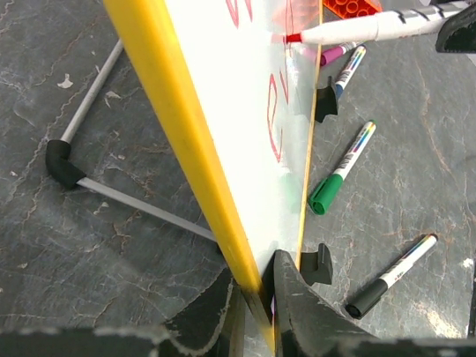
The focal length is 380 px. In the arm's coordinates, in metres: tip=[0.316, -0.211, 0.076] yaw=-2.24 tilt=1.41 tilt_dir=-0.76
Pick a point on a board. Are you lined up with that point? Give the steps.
Board: pixel (228, 81)
Where the gripper would land, going straight down: (194, 303)
Error right in the image ≈ -0.046 m (measured parallel to the ground, though from here the point appears right of the landing spot)
Error up in the image ≈ 0.005 m
Image right, in the arm's axes = (cos(yaw), sin(yaw)) = (cos(-2.24), sin(-2.24)) = (-0.620, -0.784)
Image up, in the arm's axes = (-sin(yaw), cos(yaw)) = (0.784, -0.620)
Move = error right * image right + error up * image up = -0.046 * (-0.620, -0.784) + 0.005 * (0.784, -0.620) = (0.032, 0.033) m
New position = tip + move = (0.316, -0.211) + (0.032, 0.033) = (0.348, -0.178) m
Length of the move = sqrt(0.032^2 + 0.033^2) = 0.046 m
Lined up (within 0.02 m)? 0.046 >= 0.02, so no
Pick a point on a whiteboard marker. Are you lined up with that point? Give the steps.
Whiteboard marker: pixel (368, 295)
Where the gripper would land, going straight down: (194, 303)
Error right in the image ≈ 0.126 m
Error up in the image ≈ 0.022 m
Image right, in the arm's axes = (cos(yaw), sin(yaw)) = (cos(-2.24), sin(-2.24)) = (-0.620, -0.784)
Image up, in the arm's axes = (-sin(yaw), cos(yaw)) = (0.784, -0.620)
Move = error right * image right + error up * image up = 0.126 * (-0.620, -0.784) + 0.022 * (0.784, -0.620) = (-0.061, -0.112) m
New position = tip + move = (0.316, -0.211) + (-0.061, -0.112) = (0.255, -0.323) m
Length of the move = sqrt((-0.061)^2 + (-0.112)^2) = 0.128 m
Lined up (within 0.02 m)? 0.128 >= 0.02, so no
